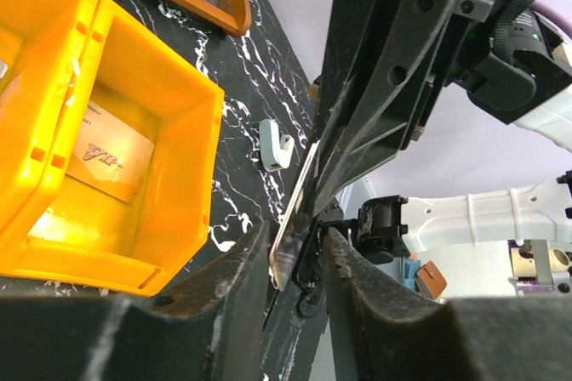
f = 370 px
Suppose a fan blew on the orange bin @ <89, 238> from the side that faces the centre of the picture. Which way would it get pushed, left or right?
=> left
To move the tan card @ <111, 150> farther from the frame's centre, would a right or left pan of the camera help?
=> right
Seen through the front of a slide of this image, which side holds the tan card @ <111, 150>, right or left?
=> left
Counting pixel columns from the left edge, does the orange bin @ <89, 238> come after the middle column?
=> no
